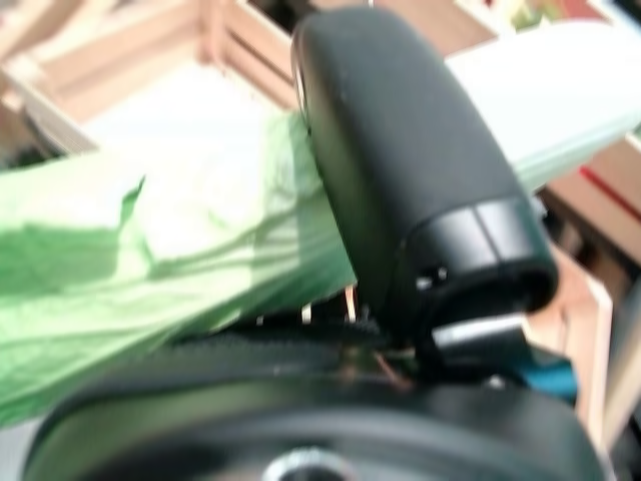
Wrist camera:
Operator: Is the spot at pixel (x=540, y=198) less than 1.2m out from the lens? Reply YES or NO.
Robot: YES
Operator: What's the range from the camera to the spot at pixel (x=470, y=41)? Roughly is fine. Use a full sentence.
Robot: The spot at pixel (x=470, y=41) is at a depth of 0.41m.
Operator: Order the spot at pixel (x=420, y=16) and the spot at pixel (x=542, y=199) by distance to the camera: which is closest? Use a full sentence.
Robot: Comparing how far the spot at pixel (x=420, y=16) and the spot at pixel (x=542, y=199) are from the camera, the nearer is the spot at pixel (x=420, y=16).
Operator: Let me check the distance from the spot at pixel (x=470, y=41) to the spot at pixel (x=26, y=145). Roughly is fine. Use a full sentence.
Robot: The distance of the spot at pixel (x=470, y=41) from the spot at pixel (x=26, y=145) is about 0.70m.
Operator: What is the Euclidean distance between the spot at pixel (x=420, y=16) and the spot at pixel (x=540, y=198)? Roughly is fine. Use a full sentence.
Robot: The Euclidean distance from the spot at pixel (x=420, y=16) to the spot at pixel (x=540, y=198) measures 0.34m.
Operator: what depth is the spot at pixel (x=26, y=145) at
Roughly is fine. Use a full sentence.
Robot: The distance from the camera to the spot at pixel (x=26, y=145) is 0.50m.
